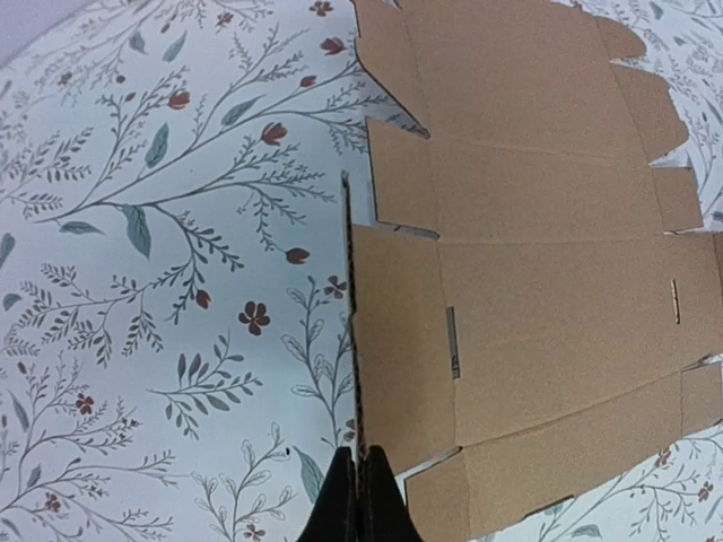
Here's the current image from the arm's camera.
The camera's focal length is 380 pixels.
As far as I can tell, the sheet located at x=542, y=250 is 7.4 in from the camera.
From the viewpoint of this photo, the point at x=44, y=82 is 8.8 in away.
Measured point to point, the sheet located at x=542, y=250 and the point at x=511, y=429 are 3.7 in apart.
